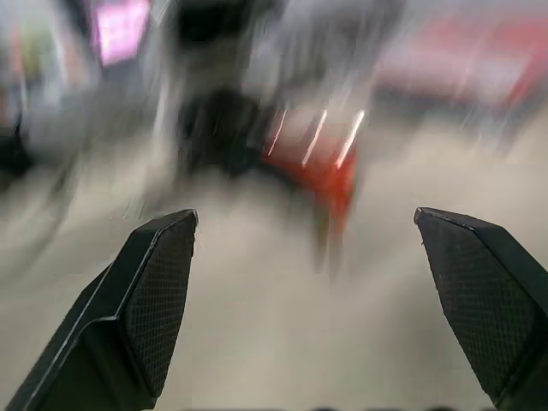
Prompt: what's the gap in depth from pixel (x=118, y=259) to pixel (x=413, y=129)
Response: Approx. 319 millimeters.

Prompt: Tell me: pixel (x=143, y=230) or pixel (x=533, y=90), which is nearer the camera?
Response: Pixel (x=143, y=230).

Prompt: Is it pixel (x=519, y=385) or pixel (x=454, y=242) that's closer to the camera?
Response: Pixel (x=519, y=385).

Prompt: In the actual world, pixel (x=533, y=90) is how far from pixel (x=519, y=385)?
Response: Approx. 407 millimeters.

